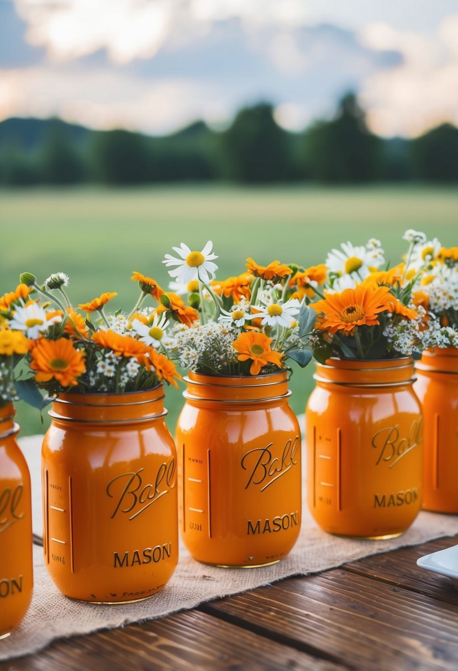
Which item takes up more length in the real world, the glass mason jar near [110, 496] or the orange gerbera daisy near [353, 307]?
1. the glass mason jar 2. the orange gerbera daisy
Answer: 1
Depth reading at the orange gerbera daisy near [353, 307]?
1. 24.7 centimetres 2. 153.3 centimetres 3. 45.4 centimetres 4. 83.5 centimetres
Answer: 4
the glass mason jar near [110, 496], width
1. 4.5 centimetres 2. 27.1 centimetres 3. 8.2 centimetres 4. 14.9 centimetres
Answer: 3
